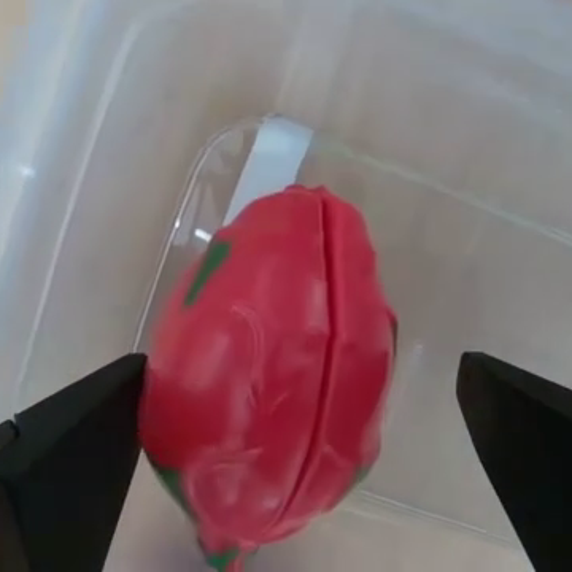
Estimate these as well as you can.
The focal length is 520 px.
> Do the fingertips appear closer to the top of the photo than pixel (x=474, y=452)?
Yes.
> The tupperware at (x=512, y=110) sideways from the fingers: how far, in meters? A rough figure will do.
Right: 0.05 m.
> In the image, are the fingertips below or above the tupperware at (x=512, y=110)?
Below.
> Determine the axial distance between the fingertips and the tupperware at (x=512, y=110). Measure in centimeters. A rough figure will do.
~3 cm.
